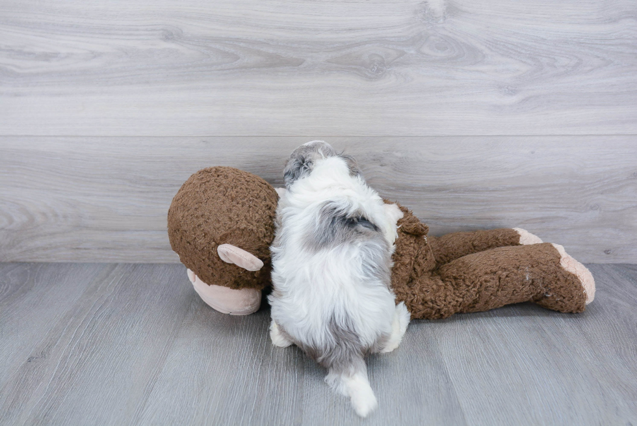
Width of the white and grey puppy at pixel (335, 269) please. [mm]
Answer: Around 135 mm across.
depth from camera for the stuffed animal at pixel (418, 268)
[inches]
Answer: The depth is 28.4 in.
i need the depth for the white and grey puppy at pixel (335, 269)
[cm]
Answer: Somewhere near 60.5 cm.
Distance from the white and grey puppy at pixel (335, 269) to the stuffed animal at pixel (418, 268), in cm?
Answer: Roughly 16.3 cm.
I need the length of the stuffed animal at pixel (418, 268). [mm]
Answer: I'd put the stuffed animal at pixel (418, 268) at 551 mm.
